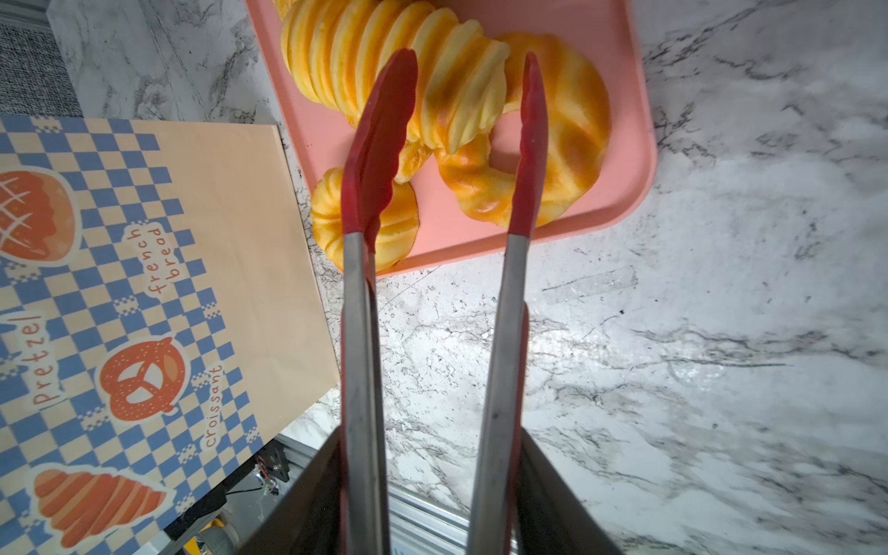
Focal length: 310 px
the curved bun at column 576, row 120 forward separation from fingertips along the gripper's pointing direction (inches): 4.6
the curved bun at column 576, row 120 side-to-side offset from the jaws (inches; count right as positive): 3.1
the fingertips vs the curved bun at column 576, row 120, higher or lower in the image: lower
